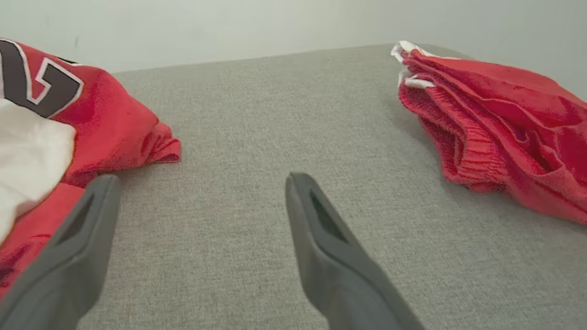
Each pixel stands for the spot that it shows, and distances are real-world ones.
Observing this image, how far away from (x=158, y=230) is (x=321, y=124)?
0.524 feet

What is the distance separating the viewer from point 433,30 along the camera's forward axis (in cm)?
70.4

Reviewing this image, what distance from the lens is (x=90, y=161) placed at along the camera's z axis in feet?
0.74

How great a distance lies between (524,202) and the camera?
0.873 feet

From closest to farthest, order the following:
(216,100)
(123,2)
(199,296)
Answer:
1. (199,296)
2. (216,100)
3. (123,2)

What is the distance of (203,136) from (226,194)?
0.07 m

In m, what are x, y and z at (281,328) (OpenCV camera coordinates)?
(-0.006, 0.078, 0.200)

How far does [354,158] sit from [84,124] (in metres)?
0.18

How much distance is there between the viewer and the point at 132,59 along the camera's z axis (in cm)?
61.9

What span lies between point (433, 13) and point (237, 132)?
488 millimetres

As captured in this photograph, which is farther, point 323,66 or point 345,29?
point 345,29

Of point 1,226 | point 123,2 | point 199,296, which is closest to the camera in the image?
point 1,226

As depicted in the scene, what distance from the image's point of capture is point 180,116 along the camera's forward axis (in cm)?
34.9

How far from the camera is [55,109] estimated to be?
23.4 cm

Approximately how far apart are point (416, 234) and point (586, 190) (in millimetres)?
88

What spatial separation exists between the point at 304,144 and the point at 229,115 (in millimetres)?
74

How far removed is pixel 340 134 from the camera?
1.089 feet

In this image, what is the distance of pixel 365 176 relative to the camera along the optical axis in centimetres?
29.2

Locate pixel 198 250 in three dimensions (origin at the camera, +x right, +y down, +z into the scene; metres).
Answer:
(-0.053, 0.048, 0.231)

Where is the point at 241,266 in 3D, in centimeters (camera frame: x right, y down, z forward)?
(-2.8, 5.5, 22.5)

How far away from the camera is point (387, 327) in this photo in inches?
2.89

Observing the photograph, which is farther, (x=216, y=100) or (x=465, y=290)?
(x=216, y=100)

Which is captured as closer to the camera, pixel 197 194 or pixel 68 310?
pixel 68 310
